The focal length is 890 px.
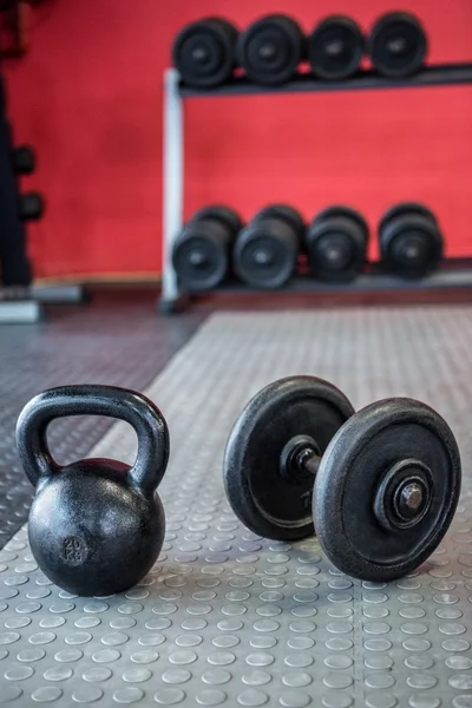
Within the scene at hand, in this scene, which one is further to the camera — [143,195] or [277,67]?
[143,195]

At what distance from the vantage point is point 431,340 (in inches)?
107

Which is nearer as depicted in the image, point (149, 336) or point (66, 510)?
point (66, 510)

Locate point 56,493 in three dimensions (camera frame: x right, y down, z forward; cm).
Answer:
(-21, 16, 102)

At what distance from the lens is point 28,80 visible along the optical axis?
4.33 metres

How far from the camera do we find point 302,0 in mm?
4281

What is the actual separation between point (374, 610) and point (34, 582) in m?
0.42

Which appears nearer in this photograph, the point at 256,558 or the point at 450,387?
the point at 256,558

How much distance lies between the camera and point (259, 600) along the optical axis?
1.06 metres

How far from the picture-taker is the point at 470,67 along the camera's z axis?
3.19 m

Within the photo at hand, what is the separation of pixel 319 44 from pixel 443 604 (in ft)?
8.36

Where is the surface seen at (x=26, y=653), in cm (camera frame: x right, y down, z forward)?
(-22, 31, 94)

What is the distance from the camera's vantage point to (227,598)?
3.49ft

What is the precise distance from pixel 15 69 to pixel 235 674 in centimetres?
397

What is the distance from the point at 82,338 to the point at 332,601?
2029mm

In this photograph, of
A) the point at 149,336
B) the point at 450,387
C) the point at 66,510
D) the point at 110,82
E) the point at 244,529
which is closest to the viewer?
the point at 66,510

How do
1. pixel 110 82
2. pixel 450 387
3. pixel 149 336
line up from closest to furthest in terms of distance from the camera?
pixel 450 387 < pixel 149 336 < pixel 110 82

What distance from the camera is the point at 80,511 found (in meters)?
1.00

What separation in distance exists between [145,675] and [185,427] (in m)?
0.94

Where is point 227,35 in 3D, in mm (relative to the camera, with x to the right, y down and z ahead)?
(-32, -1145, 3217)

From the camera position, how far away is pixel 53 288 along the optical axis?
12.6ft

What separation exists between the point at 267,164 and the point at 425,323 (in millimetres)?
1643

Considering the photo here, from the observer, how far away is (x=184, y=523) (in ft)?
4.30
